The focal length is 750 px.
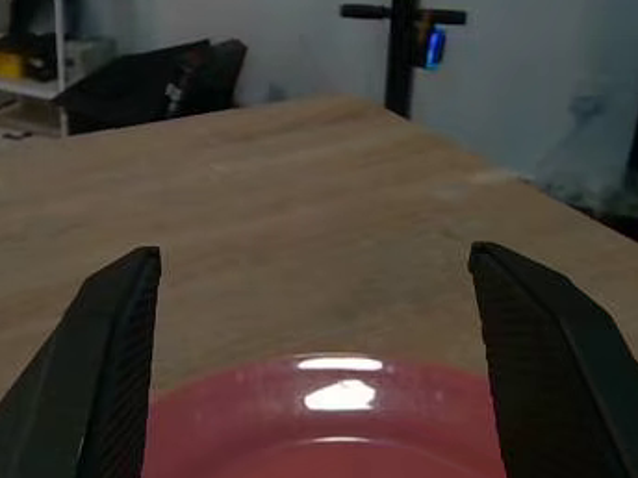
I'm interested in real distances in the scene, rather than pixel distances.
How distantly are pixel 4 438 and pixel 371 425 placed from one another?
0.219 metres

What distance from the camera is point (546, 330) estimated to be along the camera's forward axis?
0.277ft

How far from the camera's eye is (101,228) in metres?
0.424

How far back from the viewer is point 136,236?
1.376 ft

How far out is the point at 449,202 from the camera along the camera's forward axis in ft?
1.552

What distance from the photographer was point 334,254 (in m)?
0.411

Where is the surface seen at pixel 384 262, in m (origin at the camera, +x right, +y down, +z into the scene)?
(0.035, 0.011, 0.407)

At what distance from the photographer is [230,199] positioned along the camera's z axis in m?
0.466

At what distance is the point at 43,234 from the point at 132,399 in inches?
14.14

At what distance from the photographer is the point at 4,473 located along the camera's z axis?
2.64 inches

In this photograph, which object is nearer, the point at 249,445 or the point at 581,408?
the point at 581,408

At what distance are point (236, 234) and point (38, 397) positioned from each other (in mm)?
357

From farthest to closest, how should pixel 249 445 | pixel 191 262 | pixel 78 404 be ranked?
pixel 191 262
pixel 249 445
pixel 78 404

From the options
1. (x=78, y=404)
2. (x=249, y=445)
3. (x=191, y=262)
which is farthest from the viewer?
(x=191, y=262)

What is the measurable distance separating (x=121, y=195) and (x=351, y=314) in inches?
7.28

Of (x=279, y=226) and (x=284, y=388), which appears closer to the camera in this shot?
(x=284, y=388)

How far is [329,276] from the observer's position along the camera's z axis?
0.391m

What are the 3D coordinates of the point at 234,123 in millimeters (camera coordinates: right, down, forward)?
(-66, -92, 586)

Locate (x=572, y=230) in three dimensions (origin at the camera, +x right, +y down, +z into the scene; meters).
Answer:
(0.143, -0.006, 0.447)

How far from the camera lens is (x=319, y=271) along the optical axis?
39.4 cm

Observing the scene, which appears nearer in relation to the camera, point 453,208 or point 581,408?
point 581,408

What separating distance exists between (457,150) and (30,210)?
0.297 m

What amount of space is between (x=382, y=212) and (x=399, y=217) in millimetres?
11
